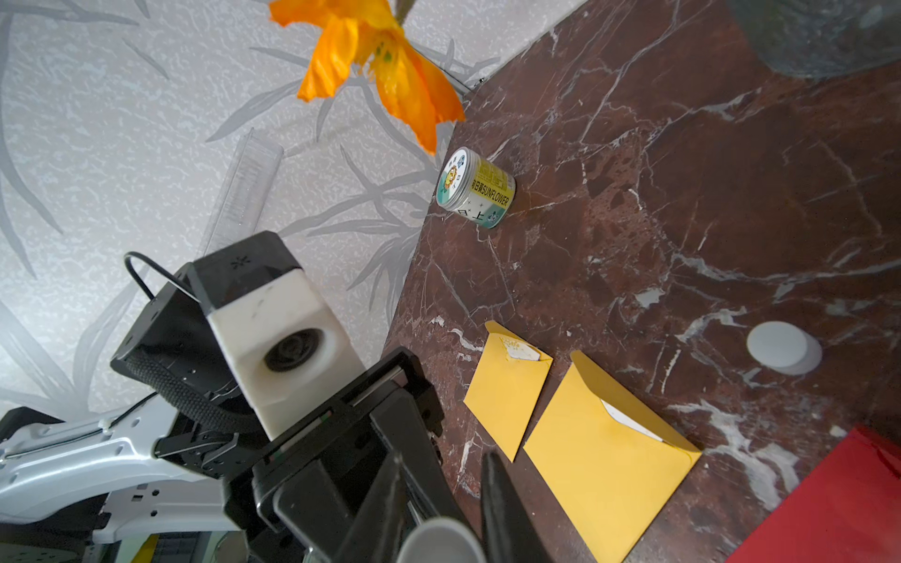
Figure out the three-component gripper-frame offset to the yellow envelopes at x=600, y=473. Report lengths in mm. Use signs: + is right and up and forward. (125, -148, 100)
